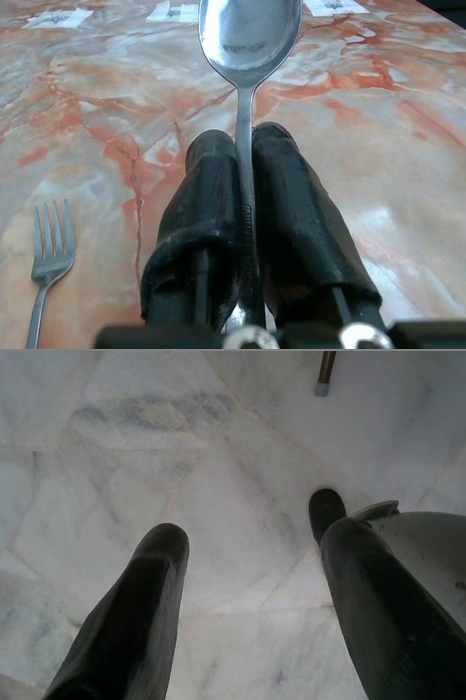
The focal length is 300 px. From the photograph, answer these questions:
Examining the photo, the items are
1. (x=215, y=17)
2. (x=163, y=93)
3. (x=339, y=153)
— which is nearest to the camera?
(x=215, y=17)

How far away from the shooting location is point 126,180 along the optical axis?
0.225 metres

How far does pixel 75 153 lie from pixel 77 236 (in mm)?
91

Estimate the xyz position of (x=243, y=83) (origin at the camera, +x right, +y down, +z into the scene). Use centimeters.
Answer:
(0.4, -3.5, 11.5)

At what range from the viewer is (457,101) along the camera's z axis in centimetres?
29.4

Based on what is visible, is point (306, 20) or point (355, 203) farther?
point (306, 20)

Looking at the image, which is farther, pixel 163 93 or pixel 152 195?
pixel 163 93

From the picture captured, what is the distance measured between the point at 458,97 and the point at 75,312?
37.6 centimetres

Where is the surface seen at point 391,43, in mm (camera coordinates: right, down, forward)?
(222, -183, 411)

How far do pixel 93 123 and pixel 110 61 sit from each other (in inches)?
5.96

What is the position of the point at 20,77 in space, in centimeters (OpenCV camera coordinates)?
(-26.3, -11.9, 36.3)

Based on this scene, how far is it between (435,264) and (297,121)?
0.513 ft

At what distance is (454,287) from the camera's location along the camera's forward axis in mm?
157

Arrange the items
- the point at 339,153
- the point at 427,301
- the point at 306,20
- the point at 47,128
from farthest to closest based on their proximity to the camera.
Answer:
the point at 306,20
the point at 47,128
the point at 339,153
the point at 427,301

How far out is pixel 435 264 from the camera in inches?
6.57

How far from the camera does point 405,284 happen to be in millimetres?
159

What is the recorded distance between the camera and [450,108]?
286 mm

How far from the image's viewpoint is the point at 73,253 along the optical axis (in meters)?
0.179

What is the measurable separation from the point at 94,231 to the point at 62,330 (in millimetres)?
60

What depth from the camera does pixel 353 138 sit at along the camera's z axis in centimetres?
25.4

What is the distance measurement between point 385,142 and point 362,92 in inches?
3.43

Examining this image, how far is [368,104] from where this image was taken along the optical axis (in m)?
0.294

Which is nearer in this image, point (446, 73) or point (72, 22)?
point (446, 73)
